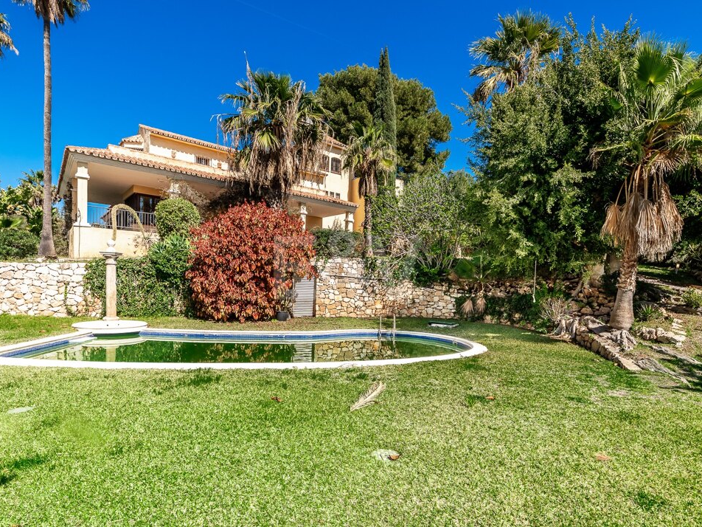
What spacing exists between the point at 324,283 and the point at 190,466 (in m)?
12.1

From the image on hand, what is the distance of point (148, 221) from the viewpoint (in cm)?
1786

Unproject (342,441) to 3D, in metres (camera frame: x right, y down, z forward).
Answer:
(-0.09, 1.91, 4.01)

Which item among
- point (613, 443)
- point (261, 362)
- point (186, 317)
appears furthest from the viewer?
point (186, 317)

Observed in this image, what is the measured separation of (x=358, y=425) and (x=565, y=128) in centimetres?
979

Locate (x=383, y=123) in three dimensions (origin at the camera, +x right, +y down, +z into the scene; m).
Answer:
(2.34, -9.90, 26.26)

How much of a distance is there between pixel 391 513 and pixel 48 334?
1067cm

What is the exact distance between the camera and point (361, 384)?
6.01m

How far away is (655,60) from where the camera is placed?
7716 millimetres

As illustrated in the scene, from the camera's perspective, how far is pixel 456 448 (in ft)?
12.7

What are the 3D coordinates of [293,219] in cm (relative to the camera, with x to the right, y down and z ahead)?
(-214, -166, 1405)

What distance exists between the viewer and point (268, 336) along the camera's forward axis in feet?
35.6

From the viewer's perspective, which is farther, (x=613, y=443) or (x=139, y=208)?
(x=139, y=208)

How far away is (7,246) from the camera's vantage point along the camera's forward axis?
15.3 meters

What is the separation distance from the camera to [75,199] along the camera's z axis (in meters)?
18.5

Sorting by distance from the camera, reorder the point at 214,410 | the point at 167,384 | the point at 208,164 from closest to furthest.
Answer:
the point at 214,410
the point at 167,384
the point at 208,164

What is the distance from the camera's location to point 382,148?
1818cm

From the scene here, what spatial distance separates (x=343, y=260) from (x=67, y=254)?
1401 cm

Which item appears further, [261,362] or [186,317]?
[186,317]

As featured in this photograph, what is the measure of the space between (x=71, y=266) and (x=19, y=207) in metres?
17.6

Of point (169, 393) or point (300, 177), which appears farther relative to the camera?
point (300, 177)

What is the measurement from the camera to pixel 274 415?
15.3 ft

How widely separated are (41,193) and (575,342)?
3330 cm
